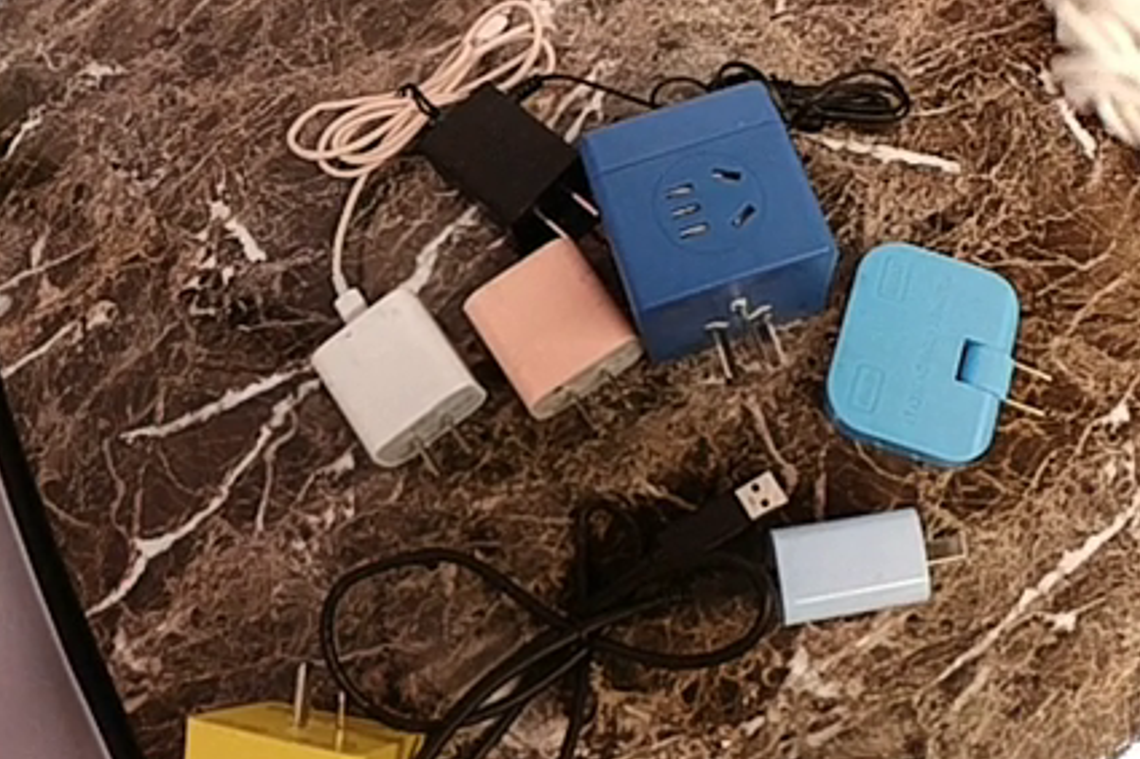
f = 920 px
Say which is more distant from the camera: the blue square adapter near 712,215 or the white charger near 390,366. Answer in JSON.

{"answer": "white charger"}

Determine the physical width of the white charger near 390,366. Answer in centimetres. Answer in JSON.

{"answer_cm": 4.1}

